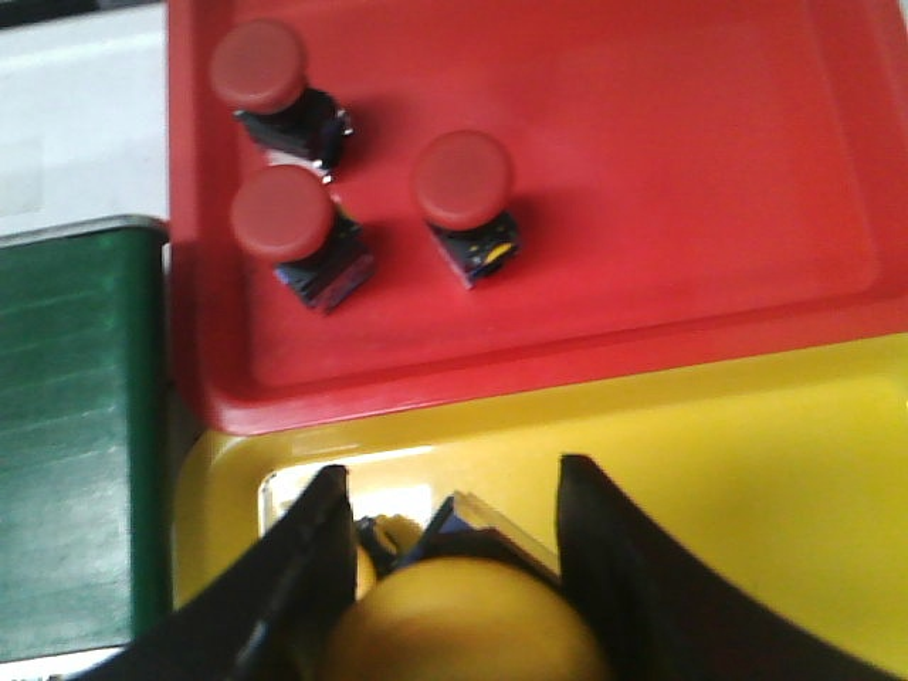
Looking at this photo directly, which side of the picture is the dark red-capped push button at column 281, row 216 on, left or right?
left

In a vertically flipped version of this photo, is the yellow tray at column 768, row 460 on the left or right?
right

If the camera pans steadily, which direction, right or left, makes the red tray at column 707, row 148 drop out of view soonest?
left

